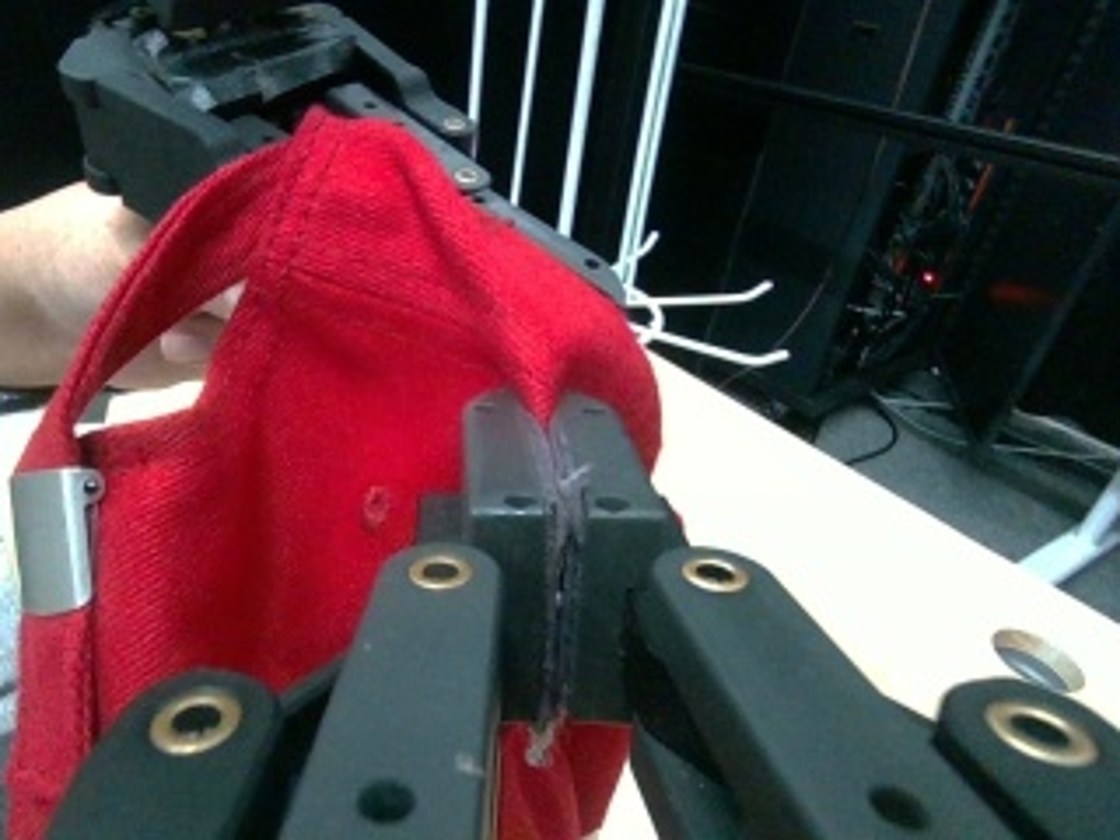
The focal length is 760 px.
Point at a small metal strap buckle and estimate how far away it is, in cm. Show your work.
Location: (50, 537)
Endpoints: (56, 470), (56, 614)
Span in pixels = 614 - 470 = 144 px
True span ≈ 1.9 cm
Depth = focal length * true span / span in pixels = 760 * 1.9 / 144 = 10.0 cm
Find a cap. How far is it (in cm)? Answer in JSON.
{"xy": [313, 435], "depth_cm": 12.0}
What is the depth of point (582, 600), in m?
0.081
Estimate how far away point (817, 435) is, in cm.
186.8
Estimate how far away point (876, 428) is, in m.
1.929
